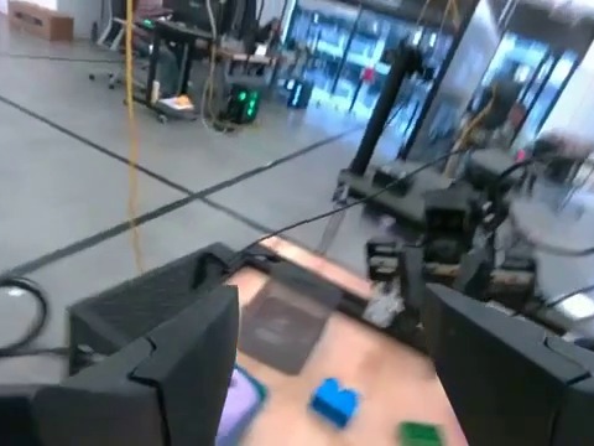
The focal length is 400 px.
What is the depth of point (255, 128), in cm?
502.8
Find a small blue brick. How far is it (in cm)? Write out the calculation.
Location: (334, 400)
Endpoints: (316, 389), (353, 414)
Span in the image = √((353 − 316)² + (414 − 389)²) = 45 px
Real span ≈ 6.3 cm
Distance from the camera = focal length × real span ÷ span in the image = 400 × 6.3 ÷ 45 = 56.0 cm
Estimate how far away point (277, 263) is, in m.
0.796
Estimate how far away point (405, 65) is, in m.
1.109
